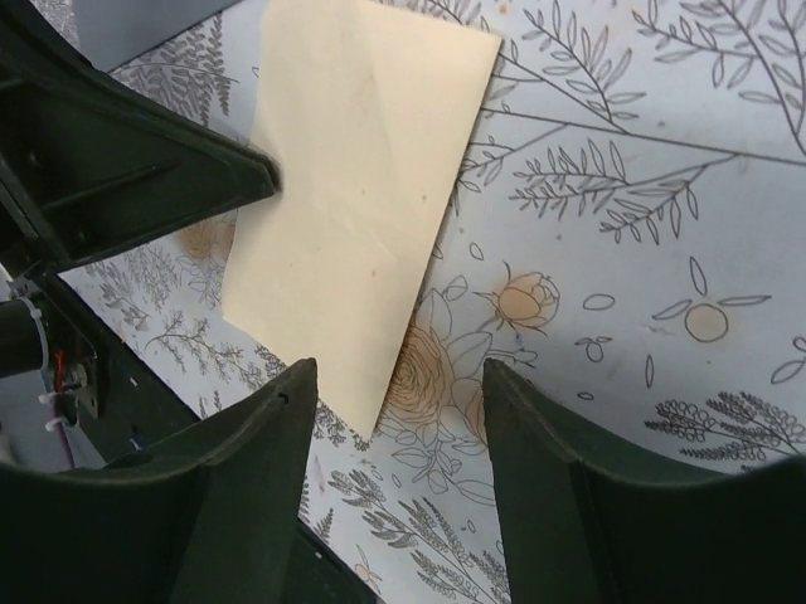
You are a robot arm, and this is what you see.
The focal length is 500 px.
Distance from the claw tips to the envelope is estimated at 9.3 cm.
